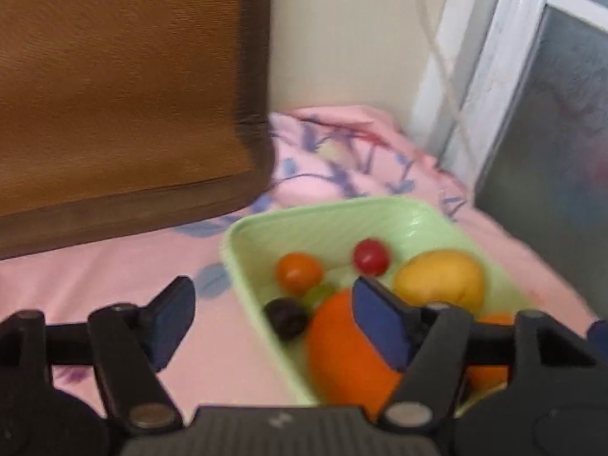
1. A robot computes the horizontal offset from the yellow fruit @ <449, 276> to the small orange @ <300, 271> in image pixels, with x increasing rightward. Is that offset negative or positive?
Negative
2. Viewing this photo upside down, on which side of the yellow fruit @ <449, 276> does the small orange @ <300, 271> appear: left or right?
Right
